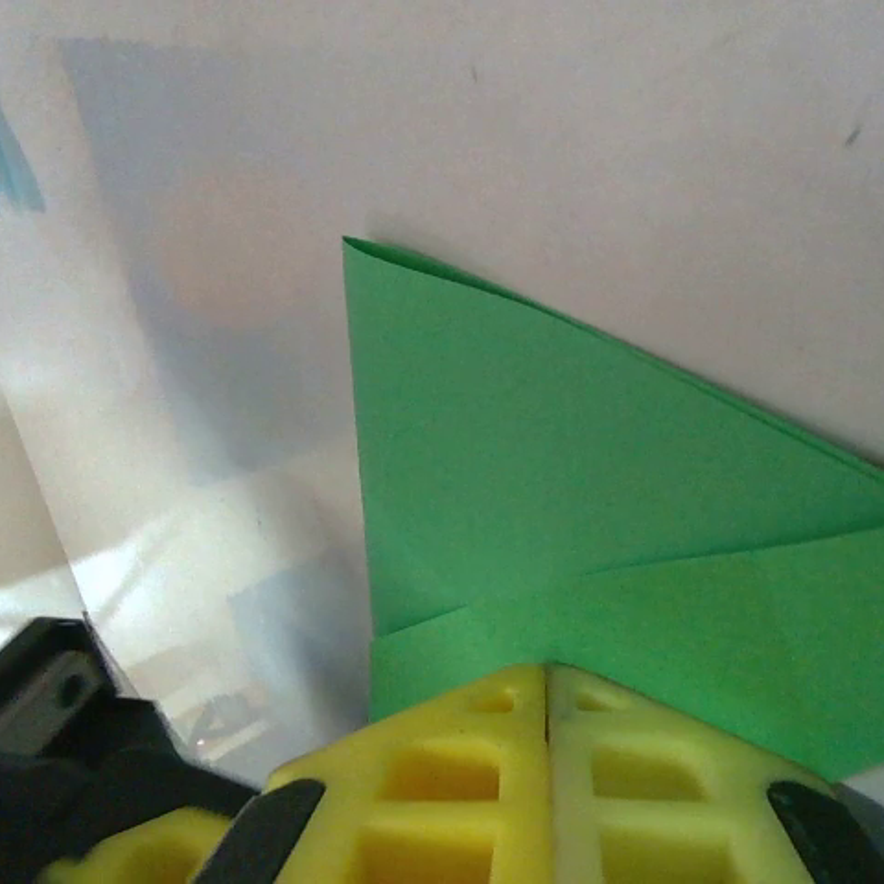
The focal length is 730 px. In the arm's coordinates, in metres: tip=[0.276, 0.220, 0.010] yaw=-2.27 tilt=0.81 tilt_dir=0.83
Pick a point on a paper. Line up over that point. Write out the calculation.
Paper: pixel (579, 461)
Spot straight below the gripper: (560, 692)
Offset right in the picture ≈ 0.004 m
Offset up in the picture ≈ 0.036 m
Picture right, in the arm's axes = (cos(yaw), sin(yaw)) = (cos(-2.27), sin(-2.27)) = (-0.644, -0.765)
Picture up, in the arm's axes = (-sin(yaw), cos(yaw)) = (0.765, -0.644)
Move = offset right × picture right + offset up × picture up = 0.004 × (-0.644, -0.765) + 0.036 × (0.765, -0.644) = (0.025, -0.026) m
Goal = tip + move = (0.276, 0.220) + (0.025, -0.026) = (0.301, 0.194) m
Length of the move = √(0.025² + (-0.026)²) = 0.036 m
Lined up to begin with (within 0.02 m)? 0.036 ≥ 0.02, so no
